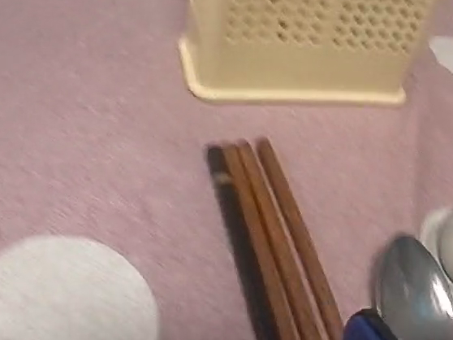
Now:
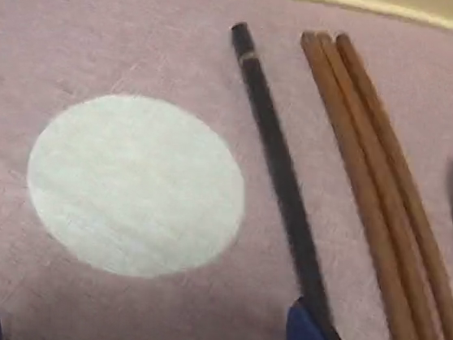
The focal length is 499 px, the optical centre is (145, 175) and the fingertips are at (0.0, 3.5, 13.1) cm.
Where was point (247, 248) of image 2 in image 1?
out of view
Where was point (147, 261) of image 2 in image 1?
out of view
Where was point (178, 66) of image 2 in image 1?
[99, 200]
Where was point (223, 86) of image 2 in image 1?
[142, 216]
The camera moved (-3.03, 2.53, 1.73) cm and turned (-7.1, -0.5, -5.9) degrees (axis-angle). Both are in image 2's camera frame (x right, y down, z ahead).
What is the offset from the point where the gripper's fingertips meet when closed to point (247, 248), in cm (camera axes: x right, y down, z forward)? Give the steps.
Same point in image 1: out of view, so can't triangulate
Depth by eye: about 14.9 cm
Right of the camera = (x - centre x) * depth / focal length = (247 - 145) * 14.9 / 499 = 3.0 cm
Down from the camera = (y - centre y) * depth / focal length = (248 - 175) * 14.9 / 499 = 2.2 cm
From the fingertips = (right, down, depth) - fingertips = (3.0, 2.2, 14.9) - (0.0, 3.5, 13.1) = (3.0, -1.3, 1.8) cm
Would closing now pinch that exact spot? no
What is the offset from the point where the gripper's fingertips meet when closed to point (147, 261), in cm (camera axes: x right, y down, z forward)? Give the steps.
Same point in image 1: out of view, so can't triangulate
Depth by eye: about 14.3 cm
Right of the camera = (x - centre x) * depth / focal length = (147 - 145) * 14.3 / 499 = 0.1 cm
Down from the camera = (y - centre y) * depth / focal length = (261 - 175) * 14.3 / 499 = 2.5 cm
From the fingertips = (right, down, depth) - fingertips = (0.1, 2.5, 14.3) - (0.0, 3.5, 13.1) = (0.1, -1.0, 1.2) cm
Would closing now pinch that exact spot? maybe
